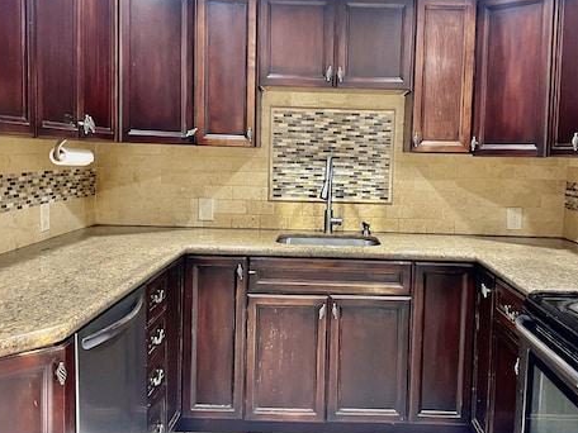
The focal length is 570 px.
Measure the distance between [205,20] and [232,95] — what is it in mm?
380

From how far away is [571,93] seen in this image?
7.73ft

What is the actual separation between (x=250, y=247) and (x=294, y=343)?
49 centimetres

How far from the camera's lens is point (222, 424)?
2.73 metres

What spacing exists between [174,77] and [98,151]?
70cm

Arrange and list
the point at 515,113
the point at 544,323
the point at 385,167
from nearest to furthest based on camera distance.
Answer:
the point at 544,323, the point at 515,113, the point at 385,167

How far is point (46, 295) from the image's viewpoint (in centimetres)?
170

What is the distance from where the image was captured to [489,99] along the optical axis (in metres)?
2.71

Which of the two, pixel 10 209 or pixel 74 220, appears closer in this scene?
pixel 10 209

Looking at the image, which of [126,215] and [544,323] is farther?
[126,215]

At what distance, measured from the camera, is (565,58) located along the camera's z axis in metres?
2.41

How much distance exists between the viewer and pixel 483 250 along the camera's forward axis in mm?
2613

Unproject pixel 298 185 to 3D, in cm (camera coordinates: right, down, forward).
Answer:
(5, -17, 315)

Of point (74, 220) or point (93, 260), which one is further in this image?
point (74, 220)

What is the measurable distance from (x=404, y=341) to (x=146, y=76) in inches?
68.3

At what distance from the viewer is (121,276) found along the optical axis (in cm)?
196

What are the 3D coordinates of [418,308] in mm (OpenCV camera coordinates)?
(594, 420, 2568)

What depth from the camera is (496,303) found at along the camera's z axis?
229cm

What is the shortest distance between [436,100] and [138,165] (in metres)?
1.63

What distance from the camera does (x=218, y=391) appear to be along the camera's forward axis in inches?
106

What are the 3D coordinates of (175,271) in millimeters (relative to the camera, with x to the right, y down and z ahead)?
(-490, 239, 2529)

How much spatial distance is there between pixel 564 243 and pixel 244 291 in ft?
5.46

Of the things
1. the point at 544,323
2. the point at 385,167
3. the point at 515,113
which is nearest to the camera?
the point at 544,323
